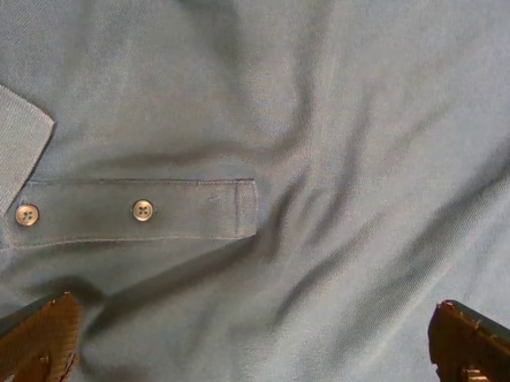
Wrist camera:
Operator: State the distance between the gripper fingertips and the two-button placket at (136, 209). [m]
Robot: 0.144 meters
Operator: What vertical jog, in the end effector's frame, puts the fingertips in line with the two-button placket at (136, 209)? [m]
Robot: 0.040 meters down
